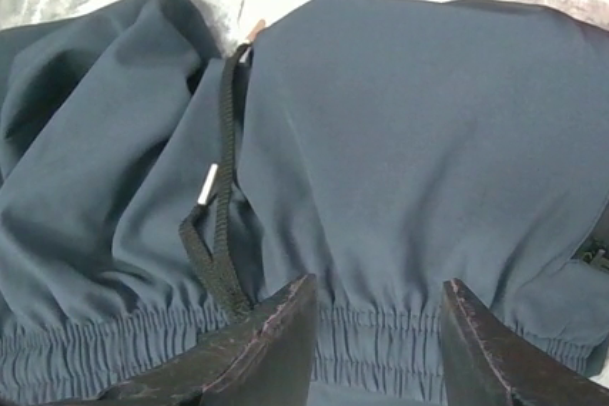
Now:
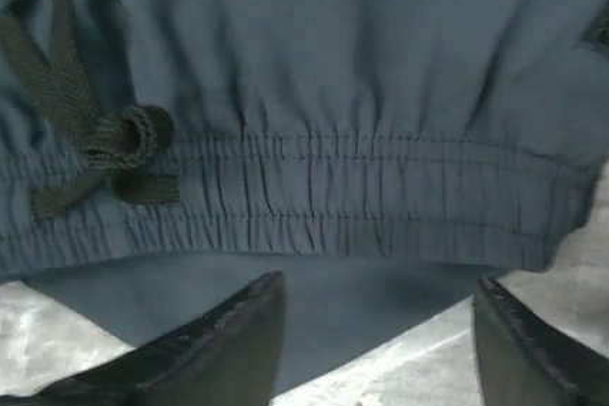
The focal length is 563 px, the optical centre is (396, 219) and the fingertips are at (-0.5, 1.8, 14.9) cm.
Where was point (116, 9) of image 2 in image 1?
[255, 222]
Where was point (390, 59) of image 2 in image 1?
[431, 268]
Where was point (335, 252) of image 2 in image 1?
[393, 393]
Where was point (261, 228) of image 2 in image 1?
[344, 370]
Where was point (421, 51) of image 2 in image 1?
[452, 267]
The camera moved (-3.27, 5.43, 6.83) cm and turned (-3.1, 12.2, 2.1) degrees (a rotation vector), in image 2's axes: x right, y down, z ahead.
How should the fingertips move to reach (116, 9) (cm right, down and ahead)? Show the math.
Same point in image 1: (255, 222)
Lens distortion: small
Corrected for the turn = (255, 222) rotated by (3.1, -12.2, -2.1) degrees = (118, 198)
Shift in y = 198 − 9 = 189 px
Pixels from centre = 198 − 219 = -21 px
Depth = (focal length × move down − pixels from centre × move ahead) ÷ shift = (563 × 5.43 − (-21) × 6.83) ÷ 189 = (3057.09 − (-143.43)) ÷ 189 = 3200.52 ÷ 189 = 16.9 cm
Right of the camera = (x − centre x) × depth ÷ focal length = (116 − 396) × 16.9 ÷ 563 = -8.4 cm
Down from the camera = (y − centre y) × depth ÷ focal length = (9 − 219) × 16.9 ÷ 563 = -6.3 cm
Offset = (right, down, depth) − fingertips = (-8.4, -6.3, 16.9) − (-0.5, 1.8, 14.9) = (-7.9, -8.1, 2.0) cm
Would closing now pinch that exact spot? no
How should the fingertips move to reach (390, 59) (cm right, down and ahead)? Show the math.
Same point in image 1: (431, 268)
Lens distortion: small
Corrected for the turn = (431, 268) rotated by (3.1, -12.2, -2.1) degrees = (312, 239)
Shift in y = 239 − 59 = 180 px
Pixels from centre = 239 − 219 = 20 px
Depth = (focal length × move down − pixels from centre × move ahead) ÷ shift = (563 × 5.43 − 20 × 6.83) ÷ 180 = (3057.09 − 136.6) ÷ 180 = 2920.49 ÷ 180 = 16.2 cm
Right of the camera = (x − centre x) × depth ÷ focal length = (390 − 396) × 16.2 ÷ 563 = -0.2 cm
Down from the camera = (y − centre y) × depth ÷ focal length = (59 − 219) × 16.2 ÷ 563 = -4.6 cm
Offset = (right, down, depth) − fingertips = (-0.2, -4.6, 16.2) − (-0.5, 1.8, 14.9) = (0.3, -6.4, 1.3) cm
Would closing now pinch that exact spot? no
